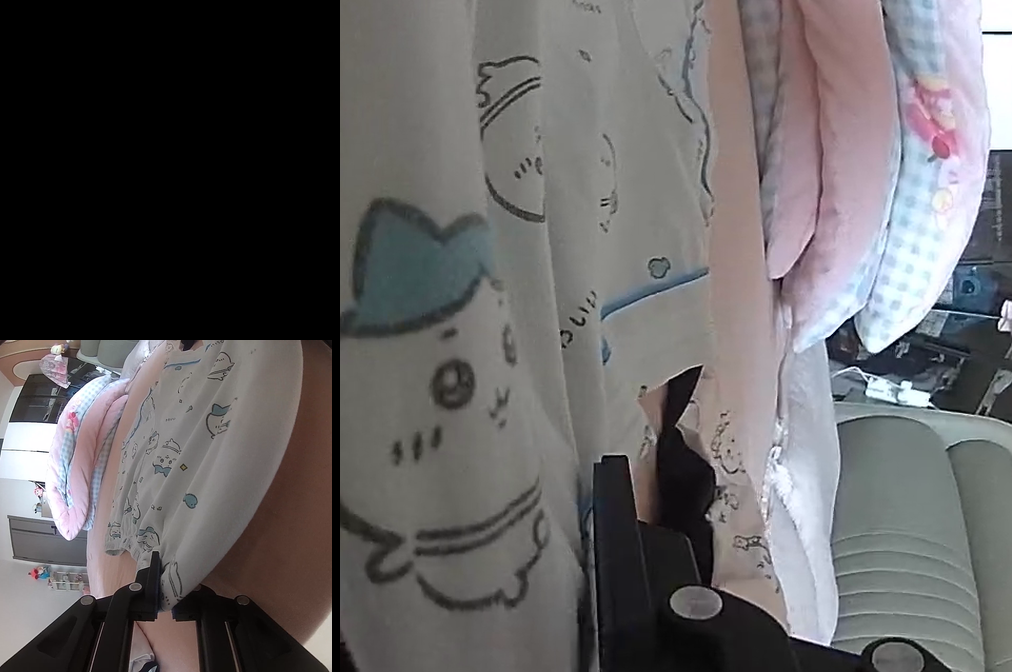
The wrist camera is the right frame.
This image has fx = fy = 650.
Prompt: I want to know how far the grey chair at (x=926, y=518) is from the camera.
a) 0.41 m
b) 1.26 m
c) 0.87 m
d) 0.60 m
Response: b) 1.26 m

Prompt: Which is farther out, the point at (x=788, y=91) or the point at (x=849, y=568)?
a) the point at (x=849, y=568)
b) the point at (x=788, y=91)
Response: a) the point at (x=849, y=568)

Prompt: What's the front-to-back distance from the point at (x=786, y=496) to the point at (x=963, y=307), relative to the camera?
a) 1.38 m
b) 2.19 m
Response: a) 1.38 m

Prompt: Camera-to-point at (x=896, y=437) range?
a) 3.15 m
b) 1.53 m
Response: b) 1.53 m

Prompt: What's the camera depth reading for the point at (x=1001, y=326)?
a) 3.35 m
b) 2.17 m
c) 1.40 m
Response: b) 2.17 m

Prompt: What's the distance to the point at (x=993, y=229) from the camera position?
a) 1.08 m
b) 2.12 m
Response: b) 2.12 m

